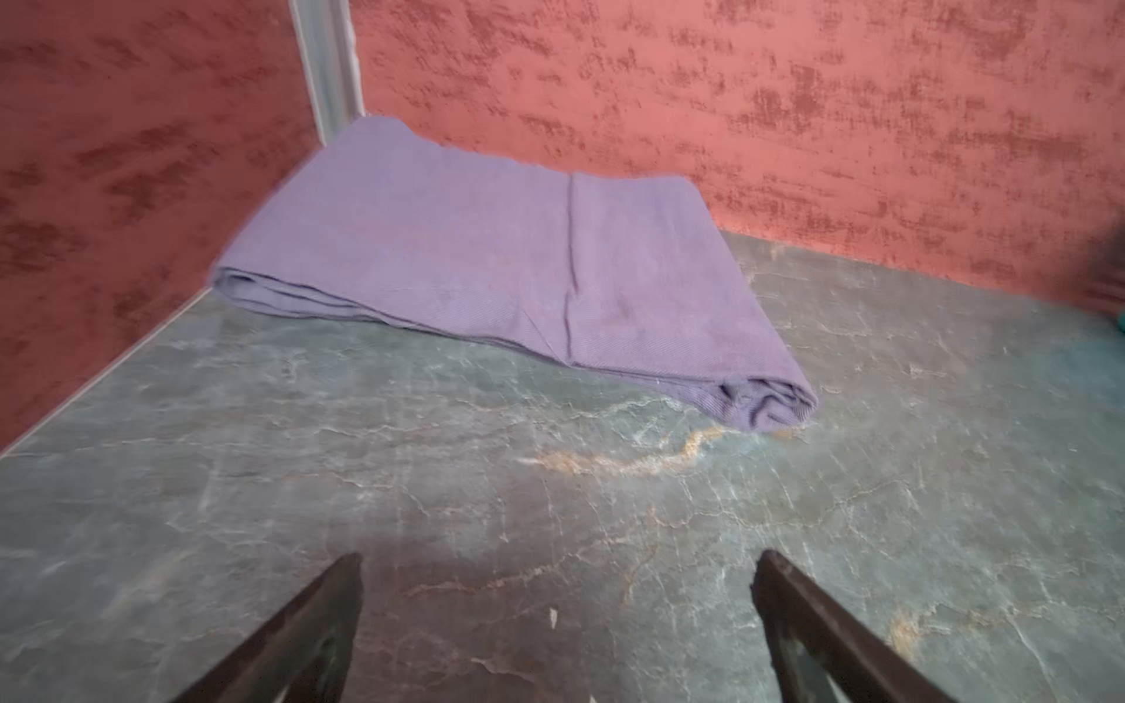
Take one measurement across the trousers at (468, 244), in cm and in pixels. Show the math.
Actual size ≈ 32.8 cm
Edge pixels: (272, 196), (766, 317)
Size in the image = sqrt((766 - 272)^2 + (317 - 196)^2) = 509 px
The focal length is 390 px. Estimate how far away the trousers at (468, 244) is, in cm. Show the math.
Distance from the camera = focal length * actual size / size in the image = 390 * 32.8 / 509 = 25.1 cm
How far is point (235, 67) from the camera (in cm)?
30.0
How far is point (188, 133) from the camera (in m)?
0.27
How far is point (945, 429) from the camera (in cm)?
26.7
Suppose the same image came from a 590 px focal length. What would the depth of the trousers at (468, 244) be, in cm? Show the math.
Distance from the camera = focal length * actual size / size in the image = 590 * 32.8 / 509 = 38.0 cm
